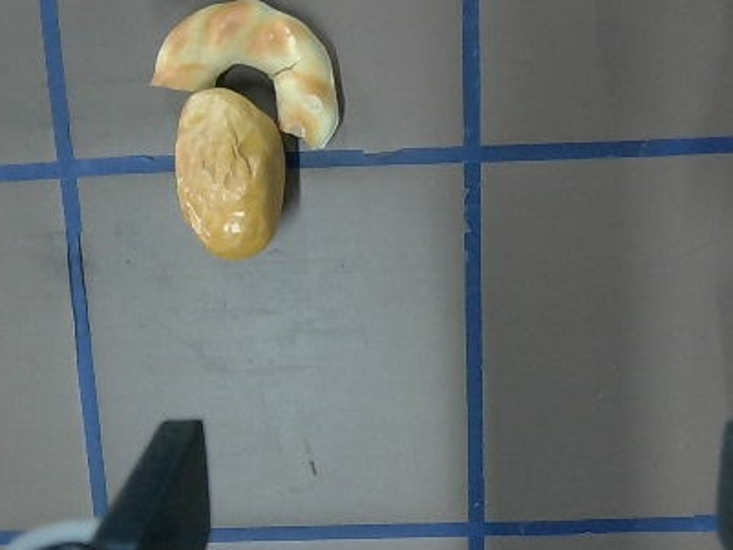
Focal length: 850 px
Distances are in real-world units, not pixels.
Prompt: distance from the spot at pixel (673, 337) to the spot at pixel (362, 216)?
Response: 7.8 inches

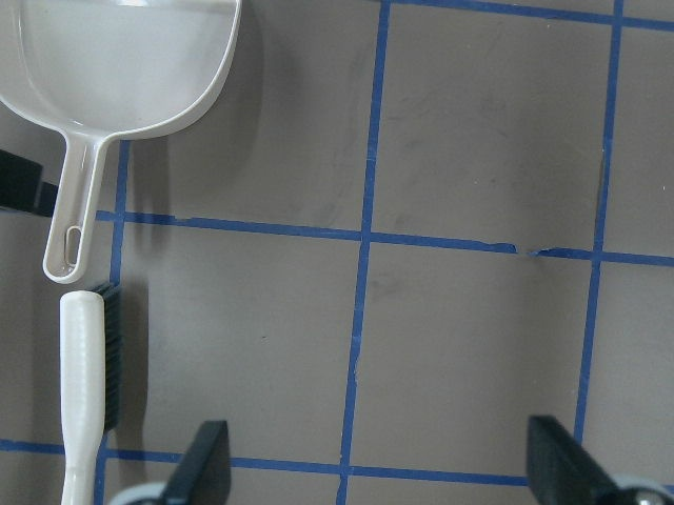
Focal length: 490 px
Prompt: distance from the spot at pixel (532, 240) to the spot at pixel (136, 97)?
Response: 16.5 inches

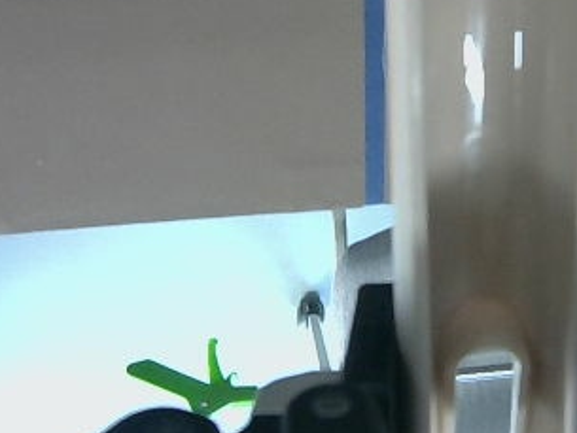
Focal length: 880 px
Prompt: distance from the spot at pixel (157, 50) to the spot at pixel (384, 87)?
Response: 4.4 inches

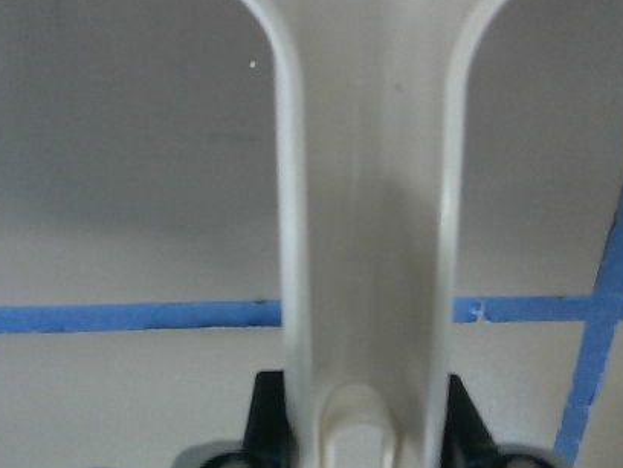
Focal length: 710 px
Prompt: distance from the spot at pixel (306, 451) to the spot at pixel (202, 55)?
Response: 3.9 inches

